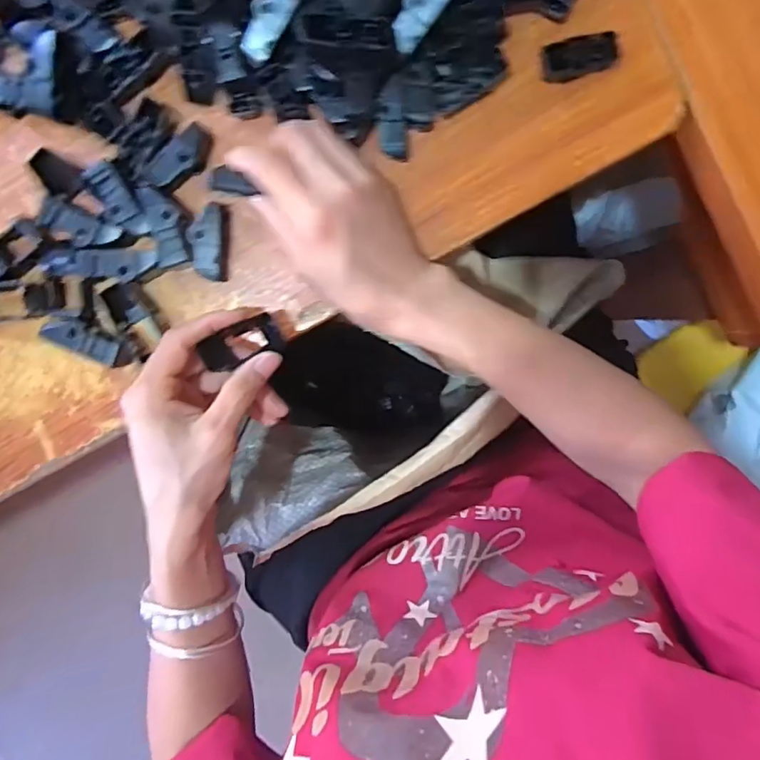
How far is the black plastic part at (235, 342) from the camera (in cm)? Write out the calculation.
Edges: (200, 360), (278, 326)
Real size ≈ 5.0 cm
Size in the image = √((278 − 200)² + (360 − 326)²) = 85 px
Focal length ≈ 550 px
Distance = focal length × real size ÷ size in the image = 550 × 5.0 ÷ 85 = 32.4 cm
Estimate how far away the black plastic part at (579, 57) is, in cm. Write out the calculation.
Edges: (541, 68), (619, 46)
Real size ≈ 4.7 cm
Size in the image = √((619 − 541)² + (68 − 46)²) = 81 px
Distance = focal length × real size ÷ size in the image = 550 × 4.7 ÷ 81 = 31.9 cm
